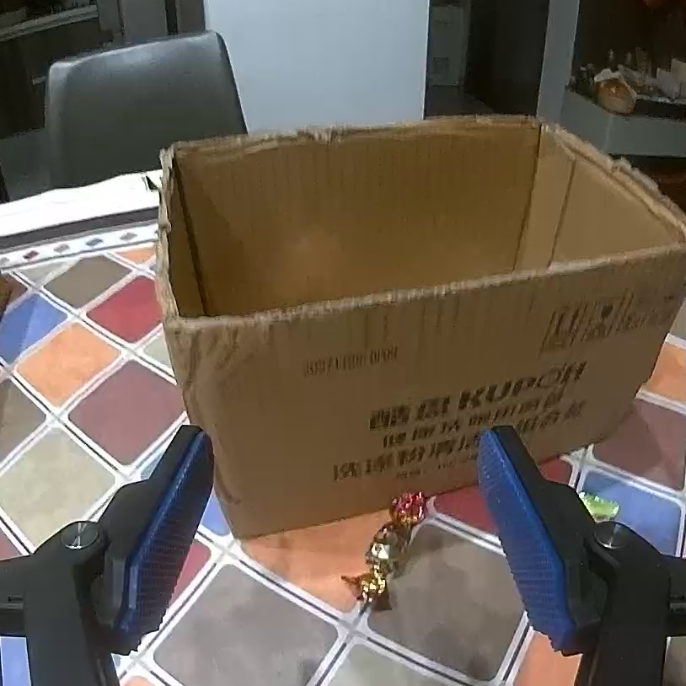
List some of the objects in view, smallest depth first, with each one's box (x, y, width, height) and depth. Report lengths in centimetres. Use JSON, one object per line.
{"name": "gold wrapped candy", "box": [343, 492, 83, 116], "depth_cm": 22.3}
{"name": "gray chair", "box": [46, 31, 200, 157], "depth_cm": 86.7}

